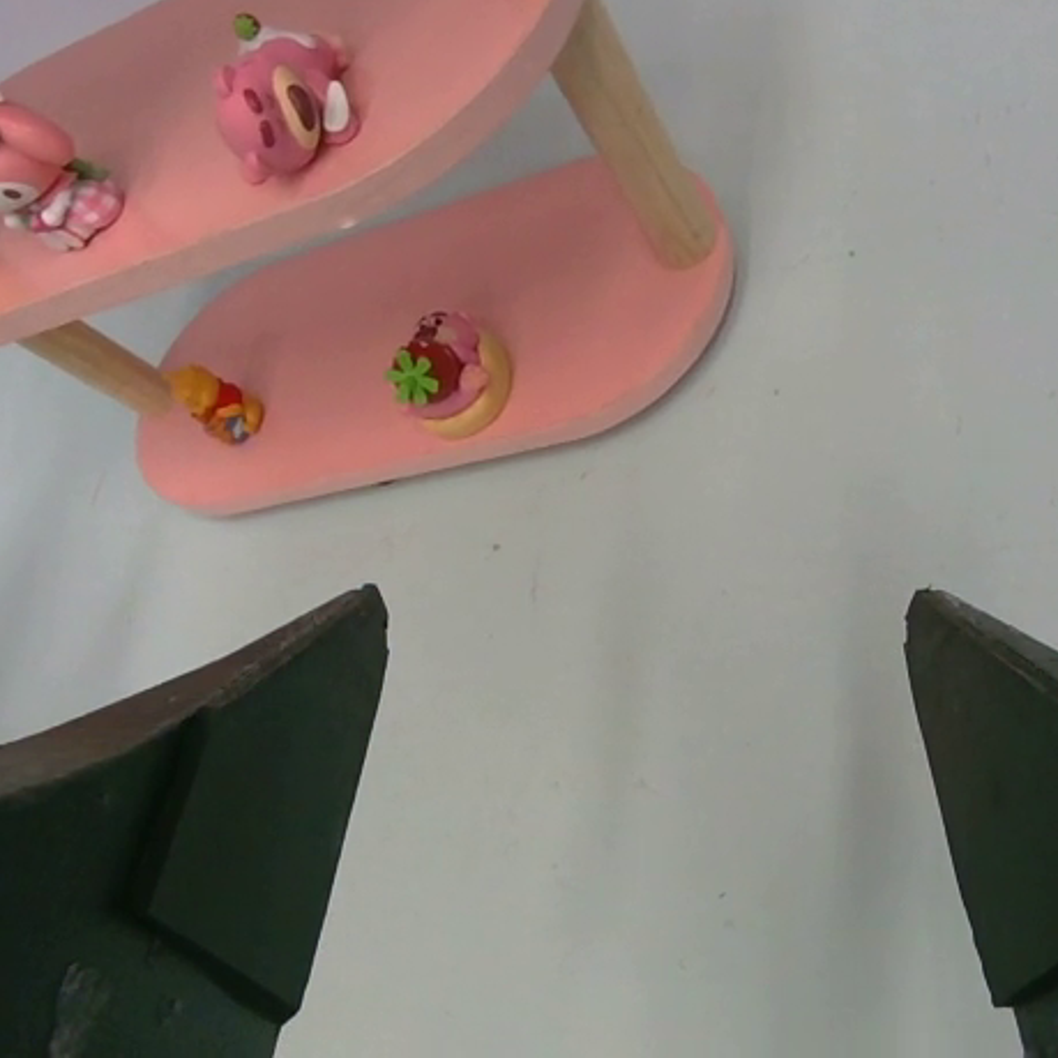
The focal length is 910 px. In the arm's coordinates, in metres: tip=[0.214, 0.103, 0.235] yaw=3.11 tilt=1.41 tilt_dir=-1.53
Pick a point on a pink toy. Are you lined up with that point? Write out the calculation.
Pink toy: at (284, 107)
Spot straight below the gripper: (895, 824)
Error right in the image ~ -0.124 m
Error up in the image ~ 0.193 m
Image right, in the arm's axes = (cos(yaw), sin(yaw)) = (cos(3.11), sin(3.11)) = (-1.000, 0.032)
Image up, in the arm's axes = (-sin(yaw), cos(yaw)) = (-0.032, -1.000)
Move = error right * image right + error up * image up = -0.124 * (-1.000, 0.032) + 0.193 * (-0.032, -1.000) = (0.118, -0.197) m
New position = tip + move = (0.214, 0.103) + (0.118, -0.197) = (0.332, -0.094) m
Distance to move = sqrt(0.118**2 + (-0.197)**2) = 0.230 m
Lined up (within 0.02 m)? 0.230 >= 0.02, so no
